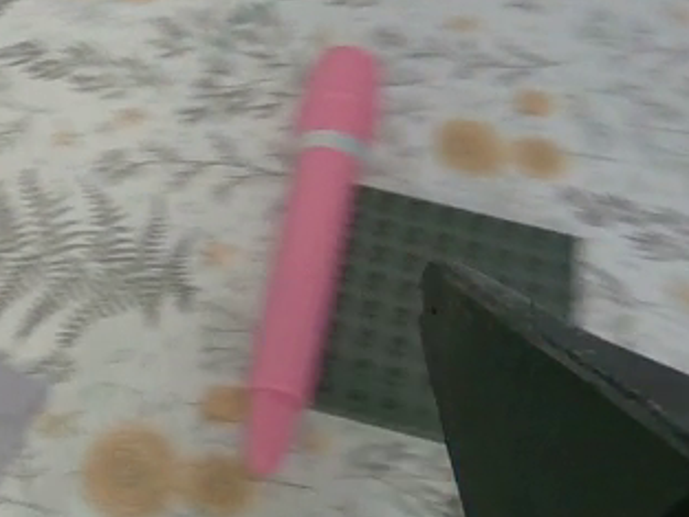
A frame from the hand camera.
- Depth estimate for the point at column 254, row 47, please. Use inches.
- 22.3 inches.
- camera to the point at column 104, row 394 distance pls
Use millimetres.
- 454 millimetres.
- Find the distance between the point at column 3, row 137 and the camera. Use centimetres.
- 50.3 centimetres.
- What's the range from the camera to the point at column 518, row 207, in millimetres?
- 551 millimetres.
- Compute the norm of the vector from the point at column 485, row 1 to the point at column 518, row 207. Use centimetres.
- 15.1 centimetres.
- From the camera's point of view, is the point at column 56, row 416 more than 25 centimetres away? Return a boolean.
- True
